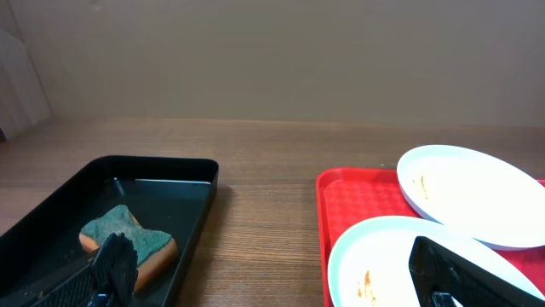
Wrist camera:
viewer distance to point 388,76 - 558 mm
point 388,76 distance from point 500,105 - 253 mm
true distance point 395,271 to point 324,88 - 394 mm
